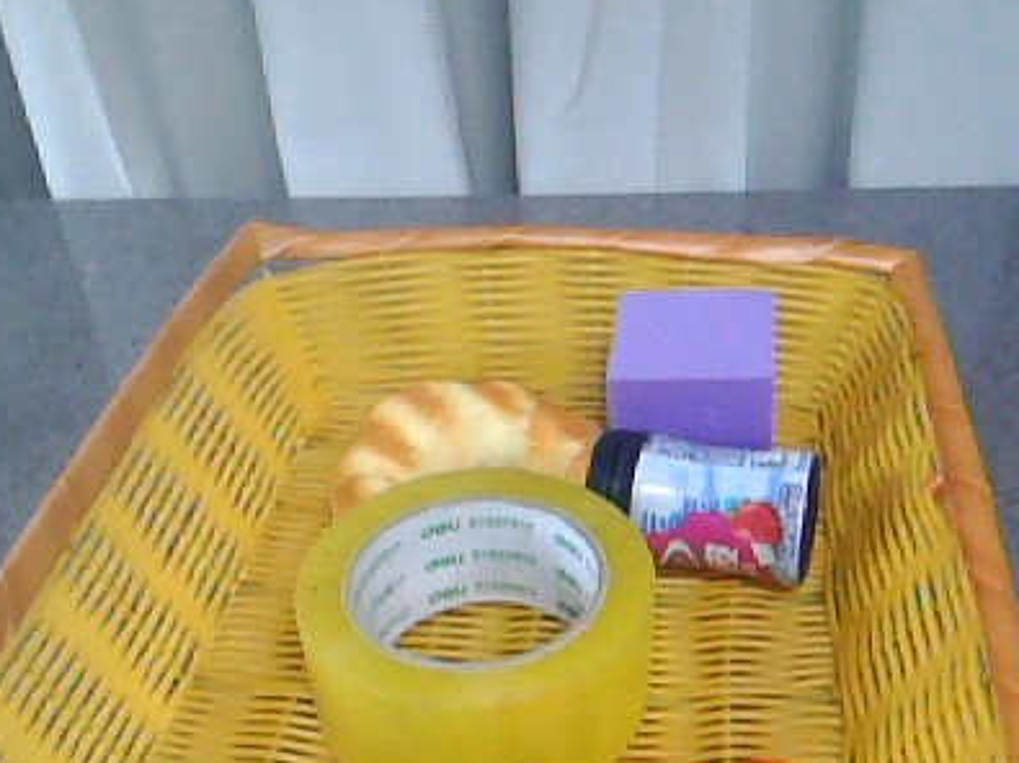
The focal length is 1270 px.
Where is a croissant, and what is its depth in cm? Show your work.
Pixel: (460, 431)
Edges: (345, 452), (586, 422)
Size in pixels = √((586 - 345)² + (452 - 422)²) = 243 px
Real size ≈ 9.1 cm
Distance from the camera = focal length × real size / size in pixels = 1270 × 9.1 / 243 = 47.6 cm
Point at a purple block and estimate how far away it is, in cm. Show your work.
Pixel: (695, 367)
Edges: (607, 367), (777, 367)
Size in pixels = 777 - 607 = 170 px
Real size ≈ 6.0 cm
Distance from the camera = focal length × real size / size in pixels = 1270 × 6.0 / 170 = 44.8 cm
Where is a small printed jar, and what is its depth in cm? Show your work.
Pixel: (715, 509)
Edges: (602, 496), (817, 520)
Size in pixels = √((817 - 602)² + (520 - 496)²) = 216 px
Real size ≈ 7.2 cm
Distance from the camera = focal length × real size / size in pixels = 1270 × 7.2 / 216 = 42.3 cm
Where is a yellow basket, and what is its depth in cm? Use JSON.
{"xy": [94, 514], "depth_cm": 39.3}
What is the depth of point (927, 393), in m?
0.442
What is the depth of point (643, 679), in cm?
38.7
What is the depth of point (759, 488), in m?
0.419
